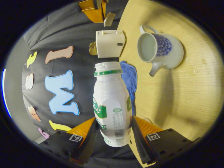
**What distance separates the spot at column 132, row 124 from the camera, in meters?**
Somewhere near 0.10 meters.

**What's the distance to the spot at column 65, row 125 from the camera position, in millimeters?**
Close to 475 millimeters.

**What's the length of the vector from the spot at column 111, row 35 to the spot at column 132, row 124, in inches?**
Straight line: 16 inches.

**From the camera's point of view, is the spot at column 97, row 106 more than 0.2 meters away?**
Nope.

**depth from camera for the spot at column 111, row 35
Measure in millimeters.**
I'd estimate 305 millimeters.

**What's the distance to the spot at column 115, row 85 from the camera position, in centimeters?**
Somewhere near 9 centimeters.

